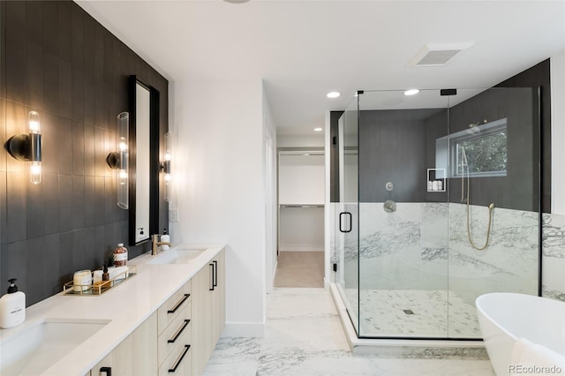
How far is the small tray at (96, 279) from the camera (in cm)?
142.5
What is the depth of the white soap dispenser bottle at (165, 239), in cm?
237.6
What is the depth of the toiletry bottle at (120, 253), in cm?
174.7
